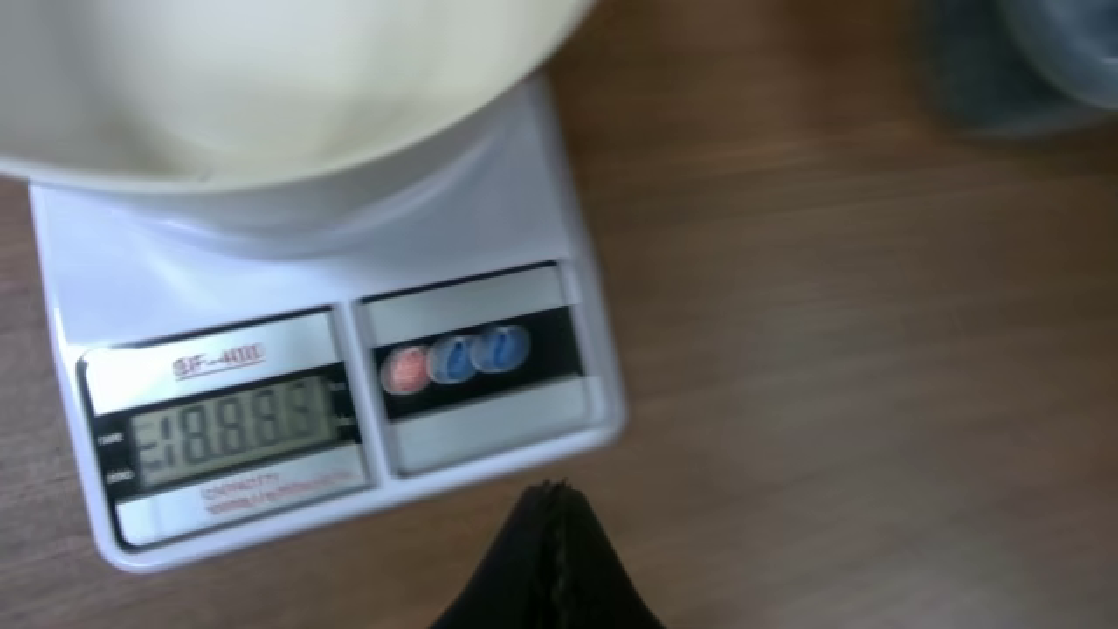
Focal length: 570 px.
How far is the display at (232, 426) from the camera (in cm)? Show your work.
True size ≈ 1.9 cm
Edges: (225, 396), (241, 462)
Size in pixels = √((241 − 225)² + (462 − 396)²) = 68 px
Depth = focal length × true size / size in pixels = 570 × 1.9 / 68 = 15.9 cm
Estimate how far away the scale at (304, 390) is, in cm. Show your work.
True size ≈ 15.2 cm
Edges: (61, 385), (594, 269)
Size in pixels = √((594 − 61)² + (385 − 269)²) = 545 px
Depth = focal length × true size / size in pixels = 570 × 15.2 / 545 = 15.9 cm
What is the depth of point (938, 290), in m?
0.25
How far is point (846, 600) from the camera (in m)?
0.21
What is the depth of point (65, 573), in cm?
15.9
